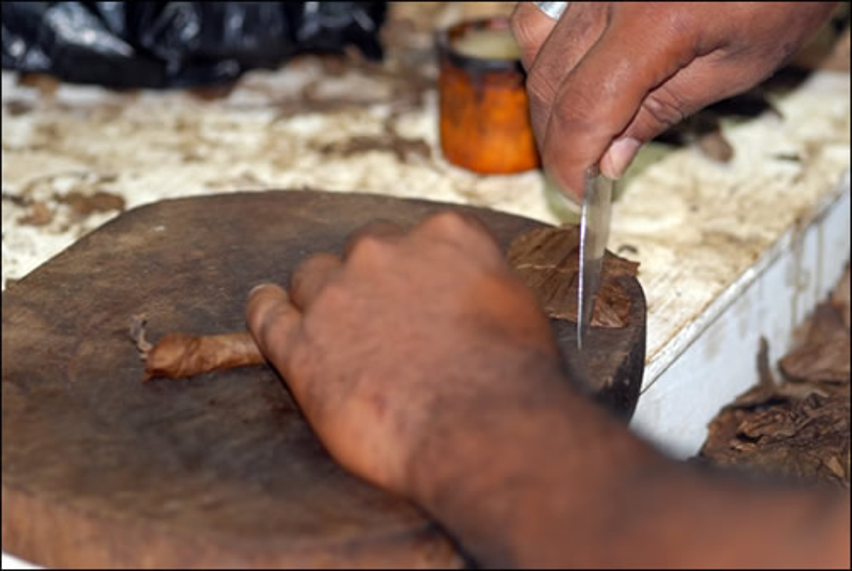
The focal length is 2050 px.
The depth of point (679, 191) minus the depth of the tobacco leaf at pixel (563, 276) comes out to thirty centimetres.
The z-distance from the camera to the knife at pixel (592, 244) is eighty-four centimetres.
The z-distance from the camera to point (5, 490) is seventy-one centimetres.
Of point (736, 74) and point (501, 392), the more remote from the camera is point (736, 74).
